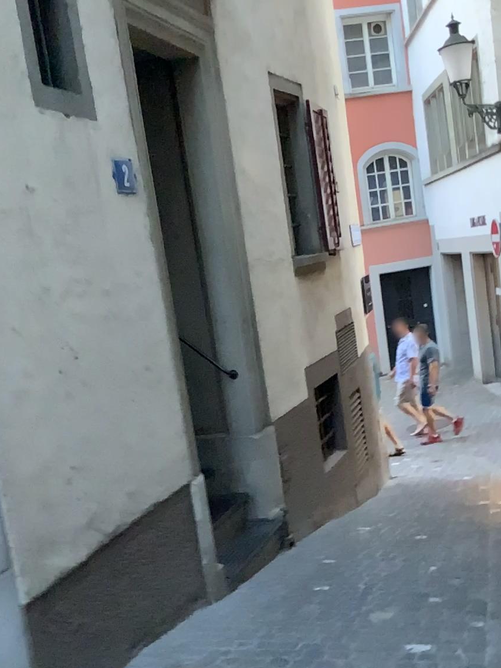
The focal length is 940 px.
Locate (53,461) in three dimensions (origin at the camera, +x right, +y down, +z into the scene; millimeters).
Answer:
(-771, 499, 3640)

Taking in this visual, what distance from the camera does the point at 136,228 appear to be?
4.60m

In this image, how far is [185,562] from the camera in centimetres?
467

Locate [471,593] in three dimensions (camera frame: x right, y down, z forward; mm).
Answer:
(1130, 1326, 4697)

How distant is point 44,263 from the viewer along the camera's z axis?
147 inches

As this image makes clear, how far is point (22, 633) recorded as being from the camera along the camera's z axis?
3338 mm

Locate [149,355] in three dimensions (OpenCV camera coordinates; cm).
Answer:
(-49, 11, 461)

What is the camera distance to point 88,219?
13.5ft

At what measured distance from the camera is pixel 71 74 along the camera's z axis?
419 centimetres

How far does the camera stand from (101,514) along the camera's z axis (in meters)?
3.96

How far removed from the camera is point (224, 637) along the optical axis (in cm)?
419

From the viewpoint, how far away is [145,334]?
459cm
